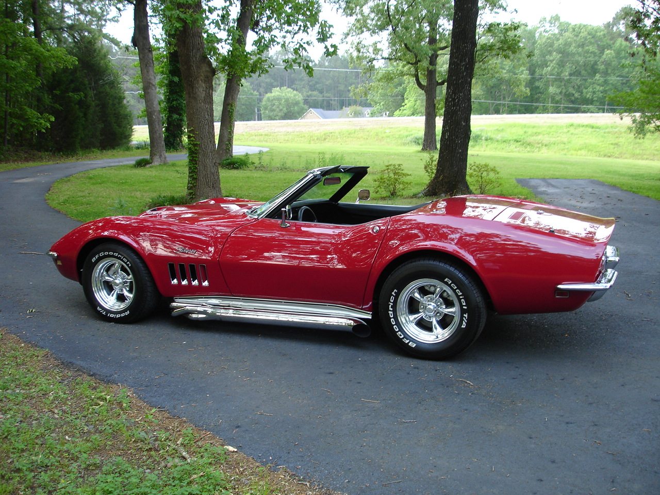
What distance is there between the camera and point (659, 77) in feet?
51.0

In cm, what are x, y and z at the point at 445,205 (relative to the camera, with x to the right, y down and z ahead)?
(89, -32, 437)

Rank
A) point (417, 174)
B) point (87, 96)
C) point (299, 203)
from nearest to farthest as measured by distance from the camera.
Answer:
point (299, 203), point (417, 174), point (87, 96)

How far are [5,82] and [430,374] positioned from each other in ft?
81.7

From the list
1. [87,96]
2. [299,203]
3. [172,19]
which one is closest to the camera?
[299,203]

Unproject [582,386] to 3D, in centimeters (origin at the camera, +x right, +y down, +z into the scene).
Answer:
(158, 87, 355)

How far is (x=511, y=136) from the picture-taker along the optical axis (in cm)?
4706

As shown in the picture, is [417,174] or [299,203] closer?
[299,203]

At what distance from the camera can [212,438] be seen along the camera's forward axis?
2.96 meters

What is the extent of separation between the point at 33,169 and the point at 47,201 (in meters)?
10.2

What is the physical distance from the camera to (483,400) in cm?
338

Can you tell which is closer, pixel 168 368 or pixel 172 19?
pixel 168 368

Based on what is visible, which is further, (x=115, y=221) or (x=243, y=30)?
(x=243, y=30)

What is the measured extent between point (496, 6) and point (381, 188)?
23.2m

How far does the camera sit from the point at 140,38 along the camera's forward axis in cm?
2159

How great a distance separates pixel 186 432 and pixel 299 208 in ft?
6.99

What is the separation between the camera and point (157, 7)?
35.6 feet

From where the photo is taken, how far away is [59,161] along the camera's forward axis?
25.4 m

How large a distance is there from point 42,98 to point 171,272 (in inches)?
1032

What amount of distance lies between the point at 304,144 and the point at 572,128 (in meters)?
24.1

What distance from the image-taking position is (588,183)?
52.3ft

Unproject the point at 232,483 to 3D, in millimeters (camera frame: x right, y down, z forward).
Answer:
(-440, 1062, 2547)

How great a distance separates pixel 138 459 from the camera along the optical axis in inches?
107
